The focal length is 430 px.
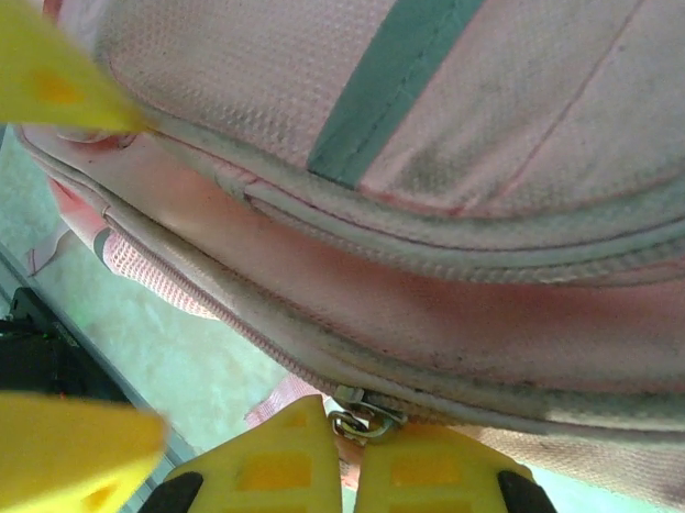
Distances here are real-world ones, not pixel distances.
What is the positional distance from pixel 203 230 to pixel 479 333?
59 millimetres

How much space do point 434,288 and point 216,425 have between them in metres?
0.23

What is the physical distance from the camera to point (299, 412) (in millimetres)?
84

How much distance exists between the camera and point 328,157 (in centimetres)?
7.8

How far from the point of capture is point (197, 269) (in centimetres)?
9.1

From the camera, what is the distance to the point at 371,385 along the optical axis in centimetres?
7.5

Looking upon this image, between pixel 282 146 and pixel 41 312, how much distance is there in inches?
15.98

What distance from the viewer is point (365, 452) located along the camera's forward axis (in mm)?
69

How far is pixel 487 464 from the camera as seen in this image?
0.07 metres

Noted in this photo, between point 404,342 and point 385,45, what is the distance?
0.169 ft

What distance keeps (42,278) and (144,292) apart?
167mm

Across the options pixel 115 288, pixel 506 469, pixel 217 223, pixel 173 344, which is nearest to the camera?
pixel 506 469

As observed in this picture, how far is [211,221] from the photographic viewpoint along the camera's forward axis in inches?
3.59

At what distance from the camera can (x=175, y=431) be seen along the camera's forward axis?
282 mm

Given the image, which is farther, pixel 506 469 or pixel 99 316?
pixel 99 316

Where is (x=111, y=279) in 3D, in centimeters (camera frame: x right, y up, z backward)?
(-18.1, -1.8, -33.6)

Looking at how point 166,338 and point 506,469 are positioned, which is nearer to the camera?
point 506,469

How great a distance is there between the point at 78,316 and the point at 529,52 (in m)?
0.39

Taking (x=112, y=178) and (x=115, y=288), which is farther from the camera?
(x=115, y=288)

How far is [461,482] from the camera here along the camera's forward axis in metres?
0.06

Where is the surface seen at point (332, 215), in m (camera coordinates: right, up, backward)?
(-0.002, 0.007, -0.077)

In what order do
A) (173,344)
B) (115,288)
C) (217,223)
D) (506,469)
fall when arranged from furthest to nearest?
(115,288) → (173,344) → (217,223) → (506,469)

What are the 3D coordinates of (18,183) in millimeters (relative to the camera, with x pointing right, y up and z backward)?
(-342, 76, -449)
